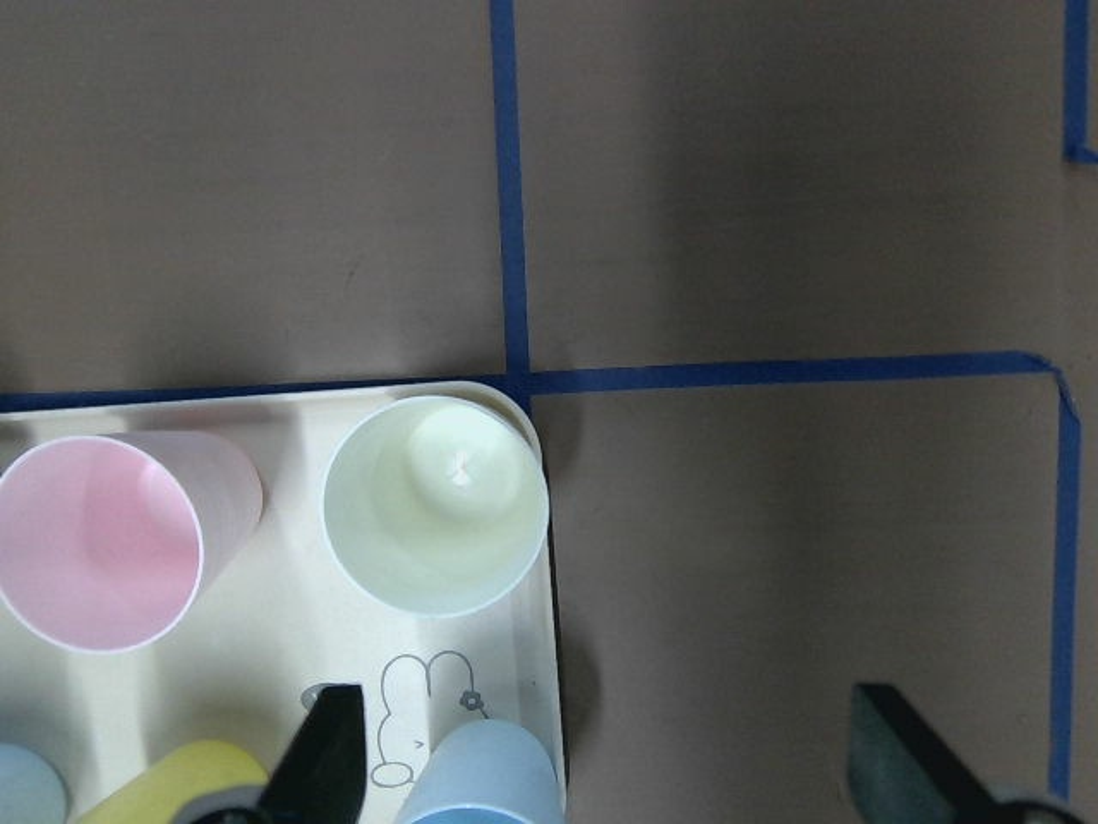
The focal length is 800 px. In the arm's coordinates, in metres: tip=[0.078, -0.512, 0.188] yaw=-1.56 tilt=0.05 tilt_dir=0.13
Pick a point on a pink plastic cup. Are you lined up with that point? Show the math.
Pink plastic cup: at (105, 543)
Going straight down, the gripper lands at: (587, 514)
Gap right in the image: about -0.195 m
Gap up in the image: about -0.001 m
Image right, in the arm's axes = (cos(yaw), sin(yaw)) = (cos(-1.56), sin(-1.56)) = (0.011, -1.000)
Image up, in the arm's axes = (-sin(yaw), cos(yaw)) = (1.000, 0.011)
Move = gap right * image right + gap up * image up = -0.195 * (0.011, -1.000) + (-0.001) * (1.000, 0.011) = (-0.003, 0.195) m
Target = tip + move = (0.078, -0.512) + (-0.003, 0.195) = (0.075, -0.317) m
Length of the move = sqrt((-0.003)^2 + 0.195^2) = 0.195 m
Lined up (within 0.02 m)? 0.195 >= 0.02, so no
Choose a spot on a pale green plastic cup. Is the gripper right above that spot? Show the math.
Pale green plastic cup: at (438, 505)
Going straight down, the gripper lands at: (587, 514)
Gap right in the image: about -0.066 m
Gap up in the image: about 0.006 m
Image right, in the arm's axes = (cos(yaw), sin(yaw)) = (cos(-1.56), sin(-1.56)) = (0.011, -1.000)
Image up, in the arm's axes = (-sin(yaw), cos(yaw)) = (1.000, 0.011)
Move = gap right * image right + gap up * image up = -0.066 * (0.011, -1.000) + 0.006 * (1.000, 0.011) = (0.005, 0.066) m
Target = tip + move = (0.078, -0.512) + (0.005, 0.066) = (0.083, -0.446) m
Length of the move = sqrt(0.005^2 + 0.066^2) = 0.066 m
Lined up (within 0.02 m)? 0.066 >= 0.02, so no
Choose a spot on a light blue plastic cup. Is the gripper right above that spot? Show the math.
Light blue plastic cup: at (489, 775)
Going straight down, the gripper lands at: (587, 514)
Gap right in the image: about -0.040 m
Gap up in the image: about -0.090 m
Image right, in the arm's axes = (cos(yaw), sin(yaw)) = (cos(-1.56), sin(-1.56)) = (0.011, -1.000)
Image up, in the arm's axes = (-sin(yaw), cos(yaw)) = (1.000, 0.011)
Move = gap right * image right + gap up * image up = -0.040 * (0.011, -1.000) + (-0.090) * (1.000, 0.011) = (-0.090, 0.039) m
Target = tip + move = (0.078, -0.512) + (-0.090, 0.039) = (-0.012, -0.473) m
Length of the move = sqrt((-0.090)^2 + 0.039^2) = 0.098 m
Lined up (within 0.02 m)? 0.098 >= 0.02, so no
